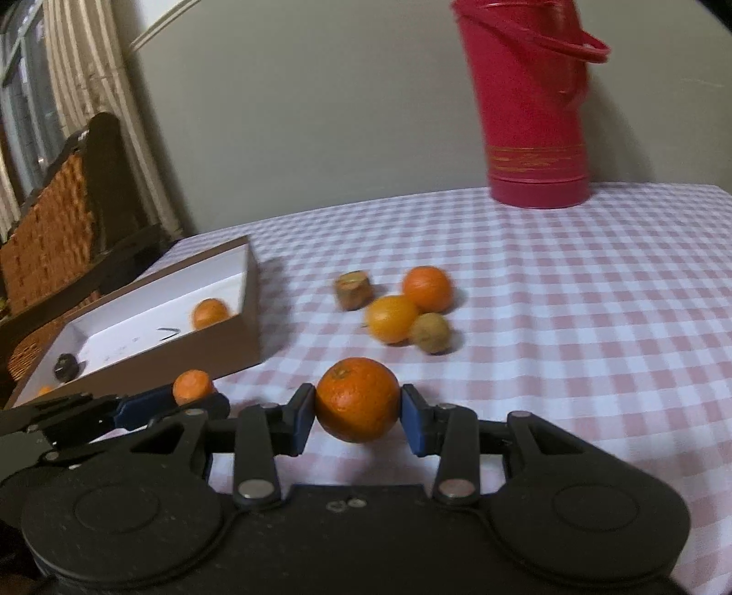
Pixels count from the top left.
A robot must reject the incorrect claim about distance to the camera. Which does it reject: the yellow-orange fruit at pixel (392, 318) is nearer or the round orange at pixel (358, 401) is nearer?
1. the round orange is nearer
2. the yellow-orange fruit is nearer
=> 2. the yellow-orange fruit is nearer
Imagine walking toward the camera from a point far beyond both objects along its line of sight. Which would you reach first, the round orange at pixel (358, 401) or the yellow-orange fruit at pixel (392, 318)?
1. the yellow-orange fruit
2. the round orange
=> 1. the yellow-orange fruit
